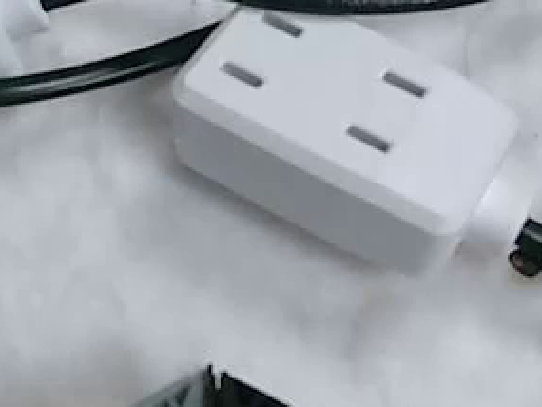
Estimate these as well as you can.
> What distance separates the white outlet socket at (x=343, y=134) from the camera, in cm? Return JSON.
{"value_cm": 12.7}
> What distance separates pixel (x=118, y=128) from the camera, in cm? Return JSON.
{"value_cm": 15.4}
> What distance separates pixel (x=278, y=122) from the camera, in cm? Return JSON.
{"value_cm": 12.7}
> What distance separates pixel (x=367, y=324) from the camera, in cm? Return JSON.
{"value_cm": 14.1}
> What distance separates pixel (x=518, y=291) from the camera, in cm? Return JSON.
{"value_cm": 14.0}
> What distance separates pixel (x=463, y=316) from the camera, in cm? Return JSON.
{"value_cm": 14.0}
